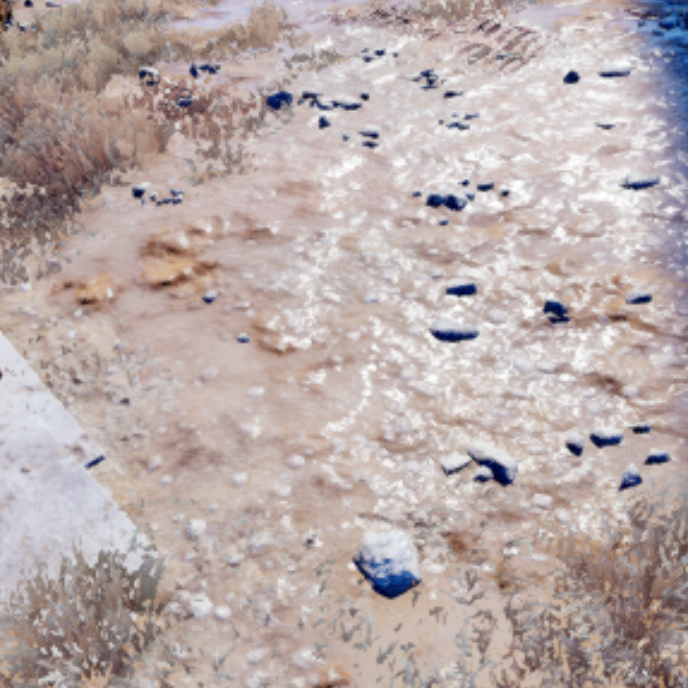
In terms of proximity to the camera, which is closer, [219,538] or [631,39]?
[219,538]

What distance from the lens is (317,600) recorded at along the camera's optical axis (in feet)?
9.31

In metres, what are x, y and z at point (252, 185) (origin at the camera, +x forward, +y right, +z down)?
(5.31, -0.66, -1.09)

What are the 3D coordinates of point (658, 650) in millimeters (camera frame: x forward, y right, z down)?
(2654, 956, 975)

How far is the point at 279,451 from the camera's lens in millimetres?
3429

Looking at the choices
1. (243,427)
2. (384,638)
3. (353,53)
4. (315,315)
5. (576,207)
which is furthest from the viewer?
(353,53)

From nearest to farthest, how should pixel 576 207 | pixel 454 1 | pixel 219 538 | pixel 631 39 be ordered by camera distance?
pixel 219 538
pixel 576 207
pixel 631 39
pixel 454 1

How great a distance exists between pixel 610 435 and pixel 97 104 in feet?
15.6

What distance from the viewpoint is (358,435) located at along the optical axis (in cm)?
351

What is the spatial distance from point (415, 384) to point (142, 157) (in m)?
2.89

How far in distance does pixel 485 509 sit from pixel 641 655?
738 millimetres

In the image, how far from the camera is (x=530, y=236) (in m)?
4.67

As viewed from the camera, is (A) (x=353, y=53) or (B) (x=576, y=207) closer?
(B) (x=576, y=207)

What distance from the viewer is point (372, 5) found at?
7.92m

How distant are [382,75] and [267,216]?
2423 millimetres

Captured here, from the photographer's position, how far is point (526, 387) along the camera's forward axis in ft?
12.3

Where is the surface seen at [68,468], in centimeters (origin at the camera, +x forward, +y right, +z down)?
(343, -130, 59)

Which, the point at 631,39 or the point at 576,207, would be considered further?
the point at 631,39

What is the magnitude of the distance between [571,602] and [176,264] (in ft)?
9.51

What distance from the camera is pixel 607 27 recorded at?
6915mm

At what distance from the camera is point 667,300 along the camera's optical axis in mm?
4167

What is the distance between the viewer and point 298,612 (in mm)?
2804

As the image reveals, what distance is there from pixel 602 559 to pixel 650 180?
9.32 ft
